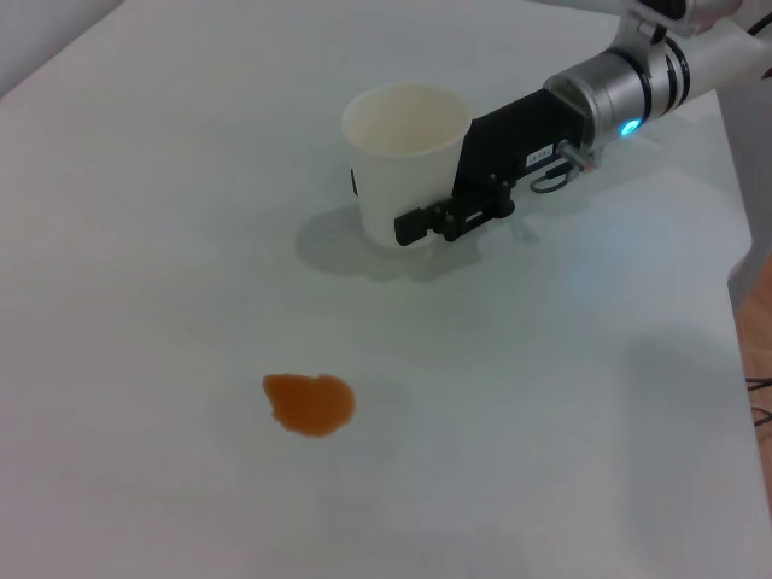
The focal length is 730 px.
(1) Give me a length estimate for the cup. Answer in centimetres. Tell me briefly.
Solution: around 10.1 centimetres
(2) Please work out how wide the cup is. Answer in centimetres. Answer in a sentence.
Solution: I'd estimate 6.4 centimetres.
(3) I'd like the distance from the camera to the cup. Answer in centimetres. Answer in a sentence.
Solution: I'd say 40.5 centimetres.
